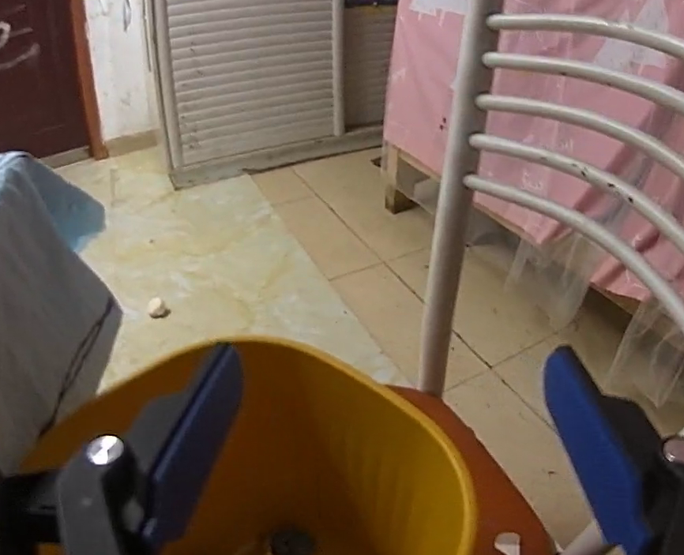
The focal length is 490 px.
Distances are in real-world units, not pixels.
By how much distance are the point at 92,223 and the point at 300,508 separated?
315 millimetres

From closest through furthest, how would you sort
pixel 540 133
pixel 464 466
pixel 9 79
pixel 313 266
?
1. pixel 464 466
2. pixel 540 133
3. pixel 313 266
4. pixel 9 79

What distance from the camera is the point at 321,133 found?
6.737 ft

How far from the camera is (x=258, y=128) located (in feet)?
6.283

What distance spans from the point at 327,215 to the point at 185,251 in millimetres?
515

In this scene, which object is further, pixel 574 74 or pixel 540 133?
pixel 540 133

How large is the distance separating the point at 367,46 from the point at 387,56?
0.376 ft

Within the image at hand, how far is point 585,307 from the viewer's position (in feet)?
4.031

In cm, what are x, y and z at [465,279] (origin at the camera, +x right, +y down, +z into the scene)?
(35.6, 0.9, 137.8)

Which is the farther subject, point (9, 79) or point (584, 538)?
point (9, 79)

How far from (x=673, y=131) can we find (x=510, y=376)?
2.167 ft

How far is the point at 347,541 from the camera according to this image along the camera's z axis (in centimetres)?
38.3

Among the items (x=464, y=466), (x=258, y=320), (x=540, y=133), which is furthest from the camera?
(x=258, y=320)

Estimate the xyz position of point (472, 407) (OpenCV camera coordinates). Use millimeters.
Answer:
(284, 294, 1029)

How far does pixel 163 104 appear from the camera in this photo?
1.677m

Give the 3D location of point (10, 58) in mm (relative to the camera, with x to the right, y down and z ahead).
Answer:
(-1638, -990, 1765)

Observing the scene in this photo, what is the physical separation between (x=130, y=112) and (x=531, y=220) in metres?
2.006

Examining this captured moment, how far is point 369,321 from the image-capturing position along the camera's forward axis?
1274 mm

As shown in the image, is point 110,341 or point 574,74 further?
point 110,341

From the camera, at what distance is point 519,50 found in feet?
3.303

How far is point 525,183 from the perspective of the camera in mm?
1099

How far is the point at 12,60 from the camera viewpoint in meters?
1.774

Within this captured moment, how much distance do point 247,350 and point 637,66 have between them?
0.945 metres
